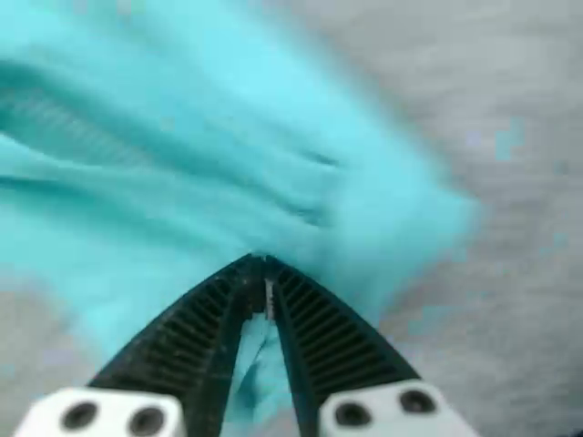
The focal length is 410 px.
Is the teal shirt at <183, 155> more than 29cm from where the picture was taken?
nope

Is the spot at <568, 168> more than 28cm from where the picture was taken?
nope

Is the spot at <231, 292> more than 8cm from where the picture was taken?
yep

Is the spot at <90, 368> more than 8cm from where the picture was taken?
yep

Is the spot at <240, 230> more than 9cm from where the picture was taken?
yep

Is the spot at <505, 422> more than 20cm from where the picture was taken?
nope

